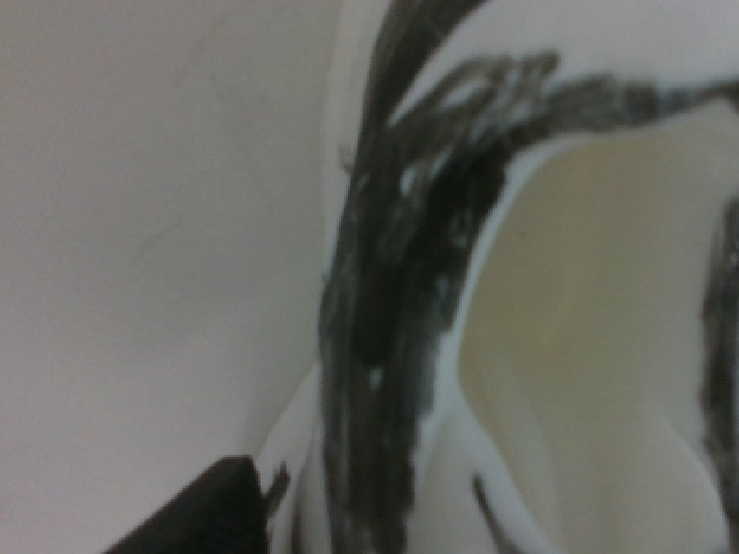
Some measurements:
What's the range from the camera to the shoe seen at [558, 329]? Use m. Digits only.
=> 0.120
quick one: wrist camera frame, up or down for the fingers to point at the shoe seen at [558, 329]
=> up
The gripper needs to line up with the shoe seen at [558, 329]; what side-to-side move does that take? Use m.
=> right by 0.009
